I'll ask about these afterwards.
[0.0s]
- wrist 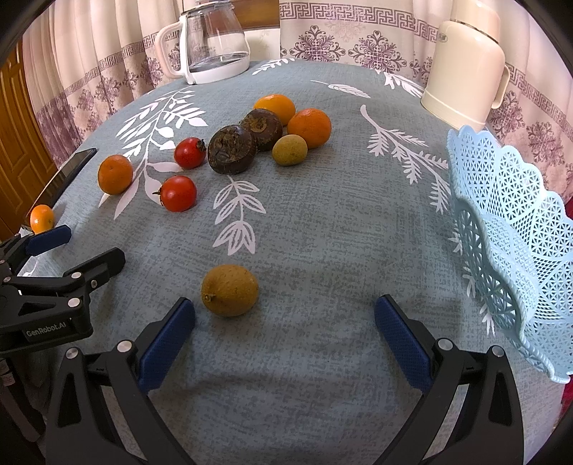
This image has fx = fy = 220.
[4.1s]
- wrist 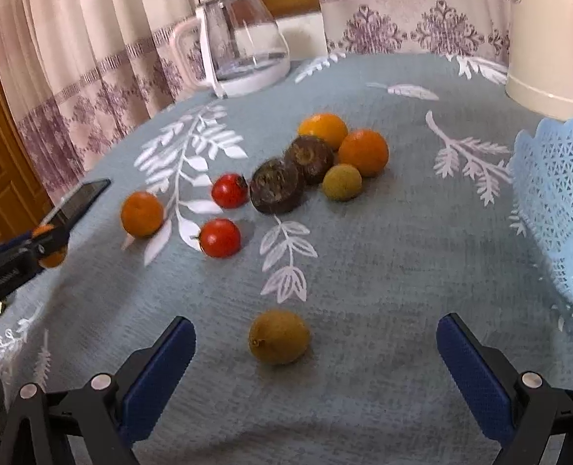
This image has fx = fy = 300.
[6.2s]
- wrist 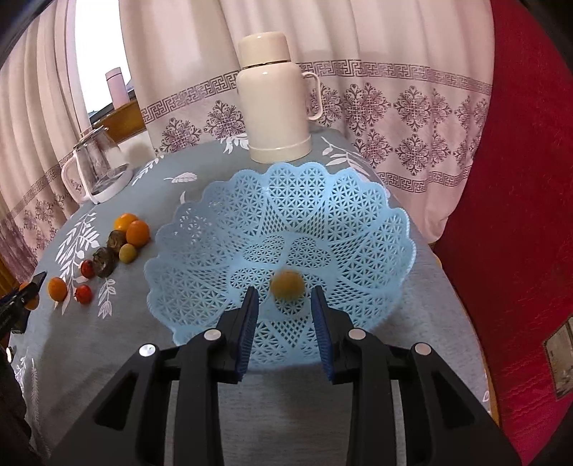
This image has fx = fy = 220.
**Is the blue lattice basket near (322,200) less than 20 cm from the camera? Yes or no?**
No

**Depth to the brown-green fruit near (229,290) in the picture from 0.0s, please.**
The depth is 9.6 cm.

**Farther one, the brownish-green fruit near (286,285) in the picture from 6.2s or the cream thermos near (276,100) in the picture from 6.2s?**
I'd go with the cream thermos.

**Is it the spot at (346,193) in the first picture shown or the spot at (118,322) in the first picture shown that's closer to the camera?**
I'd say the spot at (118,322) in the first picture shown.

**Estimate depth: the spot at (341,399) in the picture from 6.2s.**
Roughly 10.7 cm.

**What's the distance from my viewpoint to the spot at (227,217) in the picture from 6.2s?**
24.0 cm or so.

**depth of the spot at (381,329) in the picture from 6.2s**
Approximately 13.9 cm.

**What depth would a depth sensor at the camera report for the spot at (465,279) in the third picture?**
76.2 cm from the camera.

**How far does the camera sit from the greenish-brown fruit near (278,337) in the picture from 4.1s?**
It's 12.8 cm away.

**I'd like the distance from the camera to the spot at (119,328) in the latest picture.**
The spot at (119,328) in the latest picture sits about 16.9 cm away.

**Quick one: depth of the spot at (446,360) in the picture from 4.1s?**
Approximately 9.1 cm.

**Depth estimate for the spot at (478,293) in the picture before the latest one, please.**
Roughly 13.1 cm.

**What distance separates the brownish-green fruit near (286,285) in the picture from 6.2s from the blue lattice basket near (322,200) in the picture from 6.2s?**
11.0 cm or so.

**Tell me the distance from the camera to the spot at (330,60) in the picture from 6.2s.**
Approximately 46.4 cm.

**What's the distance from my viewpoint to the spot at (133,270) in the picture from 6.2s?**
Somewhere near 23.2 cm.

